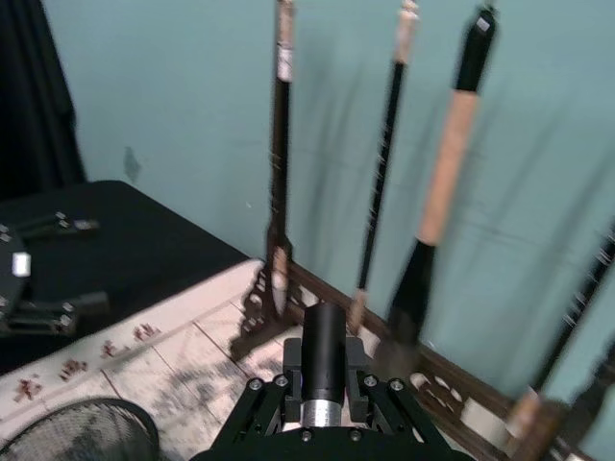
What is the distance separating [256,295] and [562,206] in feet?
0.859

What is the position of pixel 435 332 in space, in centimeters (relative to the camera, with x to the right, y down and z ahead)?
(13.1, 10.3, 37.9)

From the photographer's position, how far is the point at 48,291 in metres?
0.447

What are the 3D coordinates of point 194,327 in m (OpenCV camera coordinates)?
(-0.120, 0.105, 0.407)

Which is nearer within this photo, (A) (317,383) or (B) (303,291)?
(A) (317,383)

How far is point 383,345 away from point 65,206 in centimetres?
62.4

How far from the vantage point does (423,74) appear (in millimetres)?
305

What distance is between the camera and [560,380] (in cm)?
31.0

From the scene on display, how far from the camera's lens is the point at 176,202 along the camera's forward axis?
0.641 meters

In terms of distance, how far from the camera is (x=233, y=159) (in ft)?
1.646

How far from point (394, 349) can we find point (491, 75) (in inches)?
8.17

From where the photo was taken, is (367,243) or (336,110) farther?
(336,110)

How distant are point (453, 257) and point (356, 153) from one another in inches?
5.29

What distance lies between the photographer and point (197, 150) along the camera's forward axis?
1.807 feet

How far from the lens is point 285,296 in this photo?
351 mm

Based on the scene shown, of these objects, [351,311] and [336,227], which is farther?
[336,227]

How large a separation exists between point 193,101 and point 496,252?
42.2 cm

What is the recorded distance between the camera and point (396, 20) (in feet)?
0.999

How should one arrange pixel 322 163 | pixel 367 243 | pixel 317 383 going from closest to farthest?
1. pixel 317 383
2. pixel 367 243
3. pixel 322 163

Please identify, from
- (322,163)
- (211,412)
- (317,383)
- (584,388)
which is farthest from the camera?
(322,163)

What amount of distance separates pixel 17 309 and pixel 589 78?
412 millimetres

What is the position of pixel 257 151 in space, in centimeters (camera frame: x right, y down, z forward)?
(-6.0, -9.8, 46.6)

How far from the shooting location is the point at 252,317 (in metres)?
0.368
